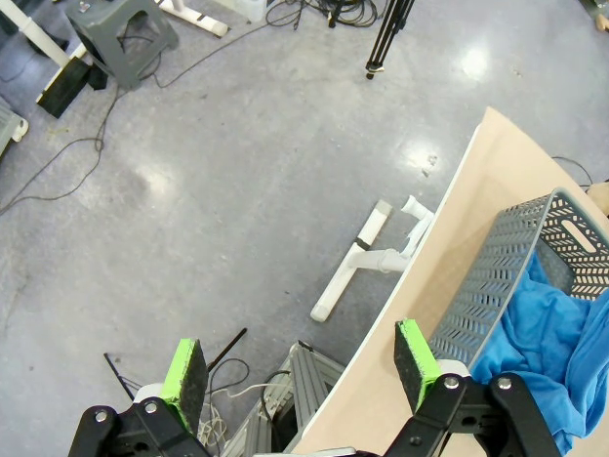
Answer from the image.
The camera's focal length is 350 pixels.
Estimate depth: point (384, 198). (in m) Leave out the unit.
1.34
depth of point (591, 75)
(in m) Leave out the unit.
1.52
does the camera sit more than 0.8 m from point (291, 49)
Yes
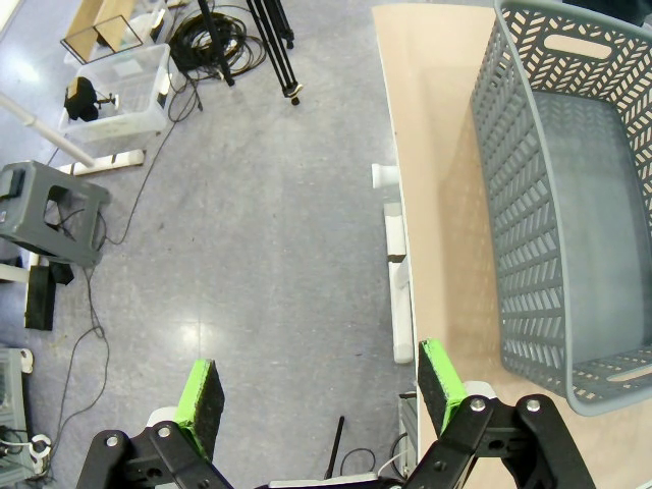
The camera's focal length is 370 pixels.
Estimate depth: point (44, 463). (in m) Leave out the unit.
1.11
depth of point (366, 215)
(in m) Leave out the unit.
1.21
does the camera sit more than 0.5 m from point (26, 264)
Yes
